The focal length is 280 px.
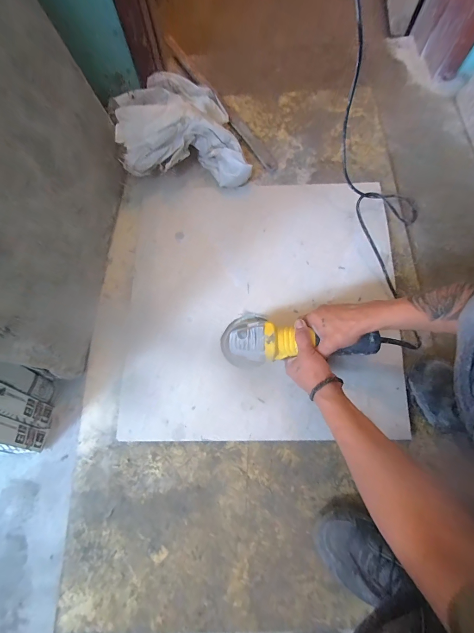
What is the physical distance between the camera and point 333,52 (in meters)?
0.90

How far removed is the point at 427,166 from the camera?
744 mm

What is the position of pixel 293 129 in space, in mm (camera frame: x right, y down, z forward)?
(152, -503, 763)

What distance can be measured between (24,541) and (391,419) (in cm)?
71.6

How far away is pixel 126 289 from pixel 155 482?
1.329 feet

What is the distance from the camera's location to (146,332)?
0.61m

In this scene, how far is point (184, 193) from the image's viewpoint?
707 mm

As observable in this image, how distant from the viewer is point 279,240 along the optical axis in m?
0.66

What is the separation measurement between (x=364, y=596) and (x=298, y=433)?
0.798 ft

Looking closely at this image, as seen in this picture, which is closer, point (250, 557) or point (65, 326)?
point (250, 557)

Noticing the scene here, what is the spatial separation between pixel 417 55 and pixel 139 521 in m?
1.39

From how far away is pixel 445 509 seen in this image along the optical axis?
0.28 meters

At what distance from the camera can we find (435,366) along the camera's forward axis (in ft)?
1.71

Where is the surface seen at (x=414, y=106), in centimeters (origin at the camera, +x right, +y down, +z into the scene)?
(50.8, -59.9, 80.6)

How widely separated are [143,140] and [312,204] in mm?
406

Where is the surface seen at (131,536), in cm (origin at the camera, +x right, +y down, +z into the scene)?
(-18.8, 39.2, 49.8)

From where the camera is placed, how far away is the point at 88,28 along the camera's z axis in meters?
0.66

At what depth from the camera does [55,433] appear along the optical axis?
56.5 cm

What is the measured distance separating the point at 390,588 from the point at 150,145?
896 millimetres

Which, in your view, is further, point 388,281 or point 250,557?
point 388,281

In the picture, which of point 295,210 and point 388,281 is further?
point 295,210
